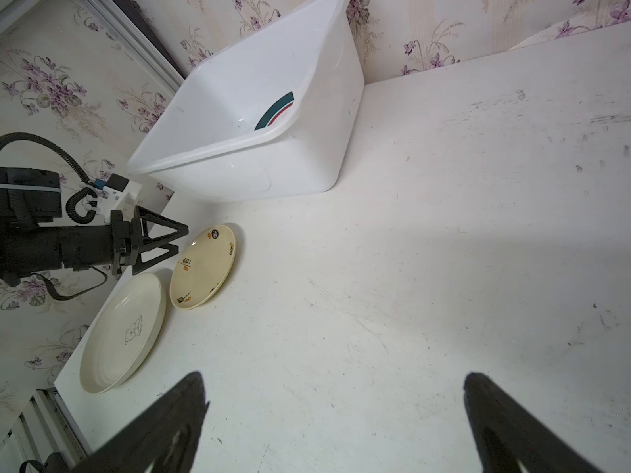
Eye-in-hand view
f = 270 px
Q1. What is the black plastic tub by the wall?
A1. The plastic tub by the wall is white, not black.

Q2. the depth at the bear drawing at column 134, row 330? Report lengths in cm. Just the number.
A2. 51.9

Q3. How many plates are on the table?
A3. There are two plates on the table.

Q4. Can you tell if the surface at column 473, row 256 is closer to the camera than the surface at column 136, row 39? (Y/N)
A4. Y.

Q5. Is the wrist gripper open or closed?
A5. It is open.

